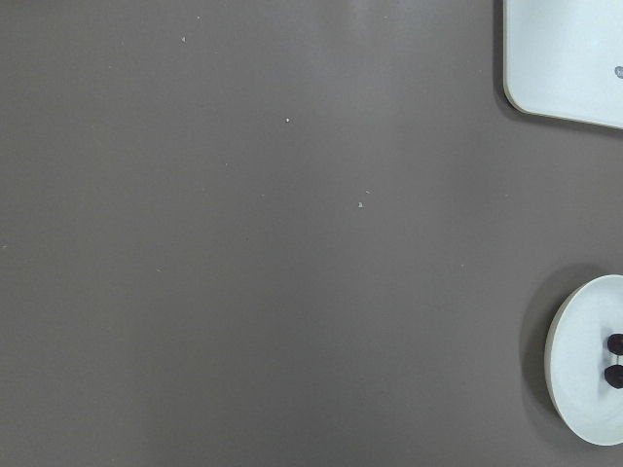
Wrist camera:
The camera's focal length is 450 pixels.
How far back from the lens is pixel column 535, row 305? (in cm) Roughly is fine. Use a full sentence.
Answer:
By my estimate, pixel column 535, row 305 is 52 cm from the camera.
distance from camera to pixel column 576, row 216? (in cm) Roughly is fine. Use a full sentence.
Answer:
Seen from the camera, pixel column 576, row 216 lies at a depth of 55 cm.
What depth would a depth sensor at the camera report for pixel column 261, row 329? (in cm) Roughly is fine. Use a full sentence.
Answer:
Pixel column 261, row 329 has a depth from the camera of 41 cm.
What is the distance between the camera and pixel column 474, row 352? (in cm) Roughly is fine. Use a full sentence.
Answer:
The scene depth at pixel column 474, row 352 is 49 cm.
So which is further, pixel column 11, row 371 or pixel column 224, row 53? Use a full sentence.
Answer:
Comparing pixel column 11, row 371 with pixel column 224, row 53, the object at greater depth is pixel column 224, row 53.
